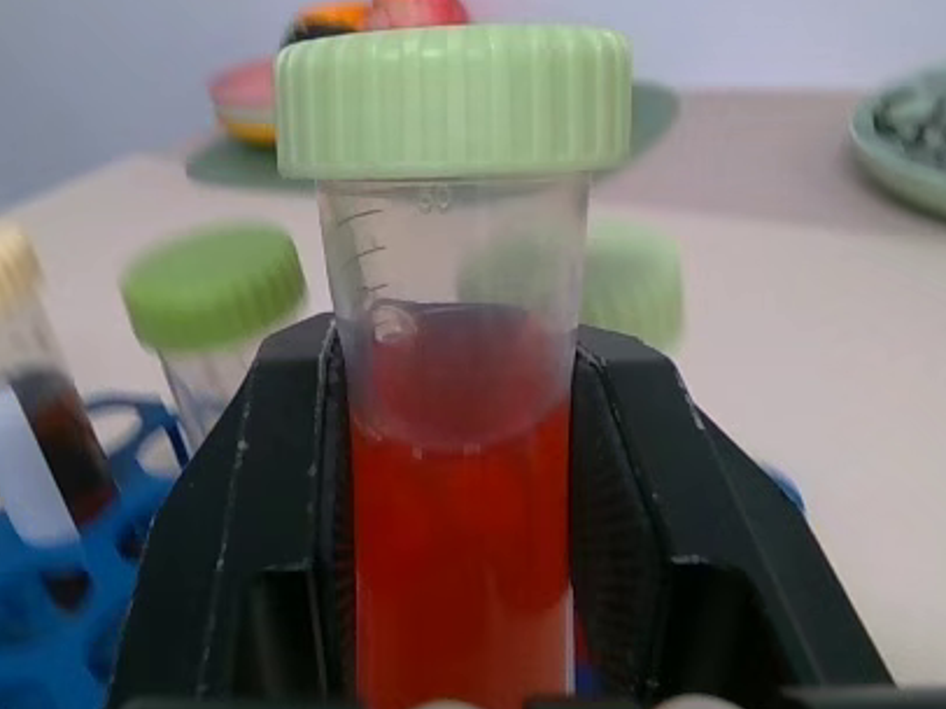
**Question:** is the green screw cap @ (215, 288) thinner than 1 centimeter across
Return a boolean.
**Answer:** False

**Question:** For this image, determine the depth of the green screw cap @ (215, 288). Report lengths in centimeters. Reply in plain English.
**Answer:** Roughly 16.1 centimeters.

